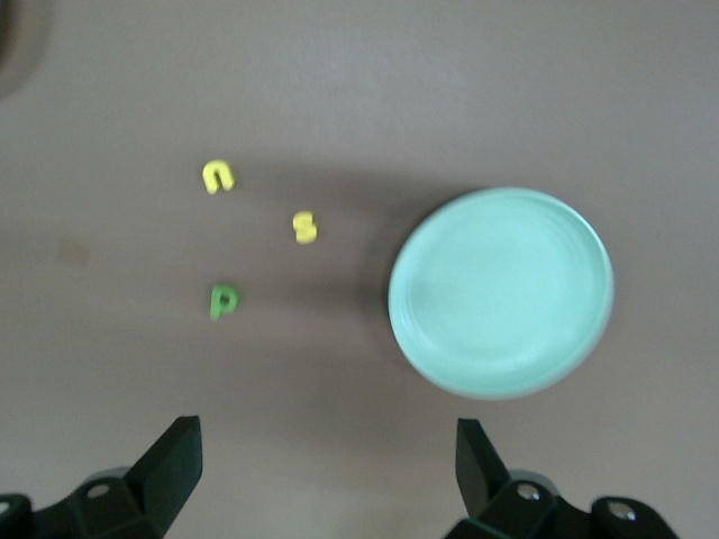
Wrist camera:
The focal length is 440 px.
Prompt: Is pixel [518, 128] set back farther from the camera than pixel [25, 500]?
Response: yes

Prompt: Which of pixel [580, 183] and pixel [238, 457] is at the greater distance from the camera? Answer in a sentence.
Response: I'd go with pixel [238, 457].

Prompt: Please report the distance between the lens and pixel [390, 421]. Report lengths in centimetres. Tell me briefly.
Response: 45.8 cm or so.

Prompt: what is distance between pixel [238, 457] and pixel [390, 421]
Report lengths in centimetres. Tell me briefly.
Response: ~17.3 cm

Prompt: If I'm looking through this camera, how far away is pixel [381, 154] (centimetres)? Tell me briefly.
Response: Depth: 37.4 cm.

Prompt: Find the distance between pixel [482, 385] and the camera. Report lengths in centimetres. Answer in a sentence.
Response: It's roughly 42.0 cm from the lens.

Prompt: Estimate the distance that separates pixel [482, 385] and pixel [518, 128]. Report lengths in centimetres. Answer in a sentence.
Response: It comes to 23.8 cm.

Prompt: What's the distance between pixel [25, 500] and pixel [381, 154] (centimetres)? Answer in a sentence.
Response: That's roughly 32.9 cm.

